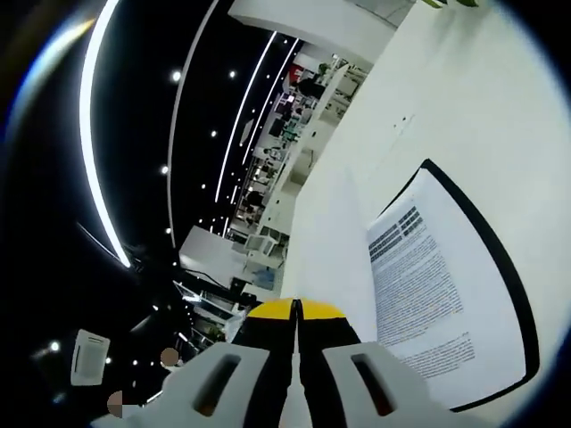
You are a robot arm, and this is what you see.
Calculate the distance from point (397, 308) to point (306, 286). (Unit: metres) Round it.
Around 0.34 metres, point to point.
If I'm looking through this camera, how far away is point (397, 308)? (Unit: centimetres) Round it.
19 centimetres, roughly.
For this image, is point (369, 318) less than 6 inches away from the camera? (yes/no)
no
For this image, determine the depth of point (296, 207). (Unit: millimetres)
1091 millimetres, roughly.
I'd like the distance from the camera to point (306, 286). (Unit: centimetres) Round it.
Somewhere near 51 centimetres.
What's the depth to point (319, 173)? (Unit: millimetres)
I'd say 871 millimetres.
